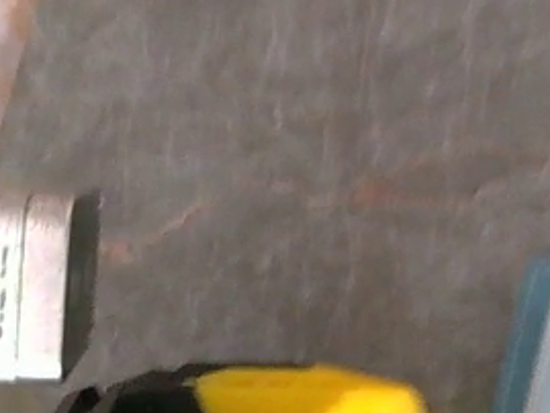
The depth of the surface at x=346, y=287 is 27 cm.
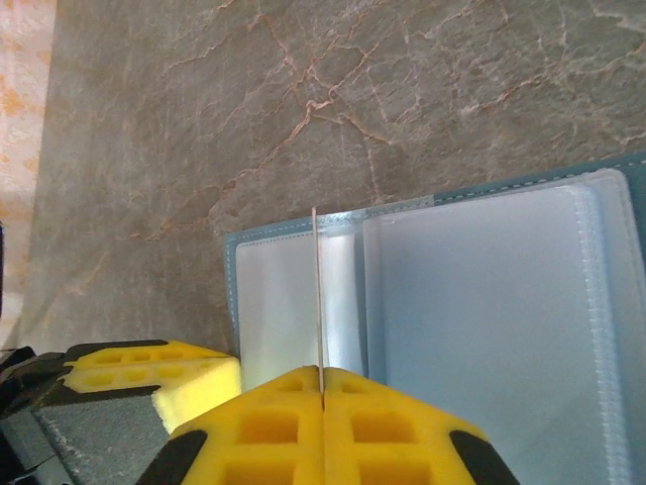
The depth of the surface at x=386, y=332 is 12 cm.
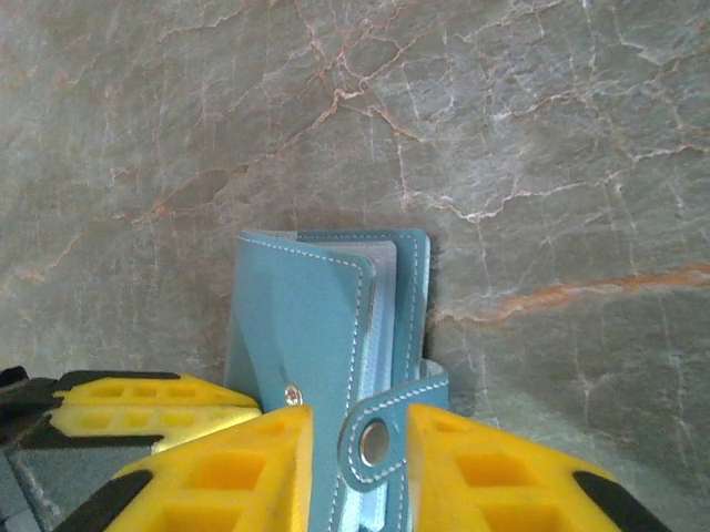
The depth of the surface at x=255, y=39 is 20 cm.
